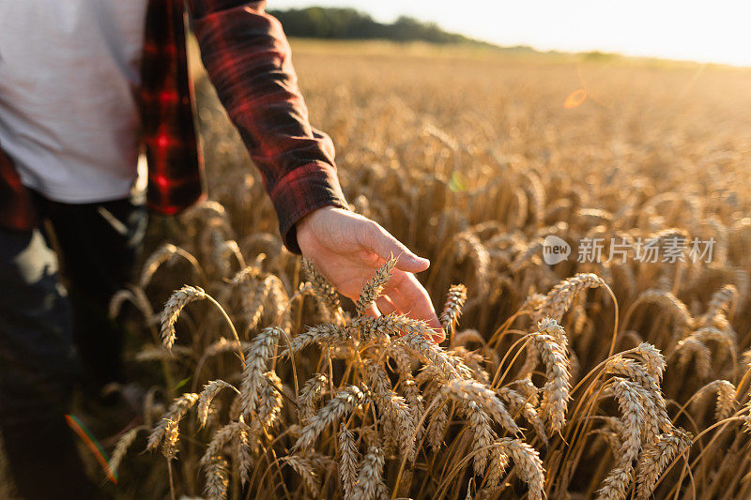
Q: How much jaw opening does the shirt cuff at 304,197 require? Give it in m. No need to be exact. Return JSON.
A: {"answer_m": 0.10}
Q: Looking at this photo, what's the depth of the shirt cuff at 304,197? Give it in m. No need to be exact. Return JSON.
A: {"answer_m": 0.72}
